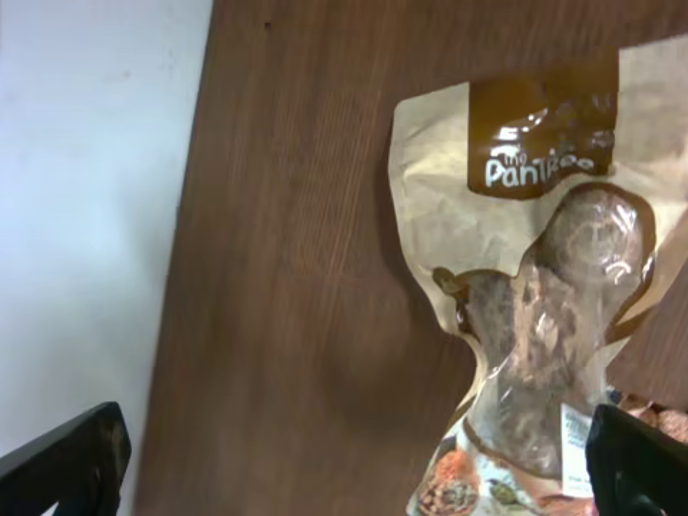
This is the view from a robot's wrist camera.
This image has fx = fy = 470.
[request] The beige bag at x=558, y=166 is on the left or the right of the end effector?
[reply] right
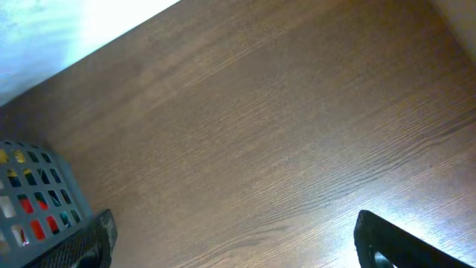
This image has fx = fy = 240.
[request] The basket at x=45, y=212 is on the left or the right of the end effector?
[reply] left
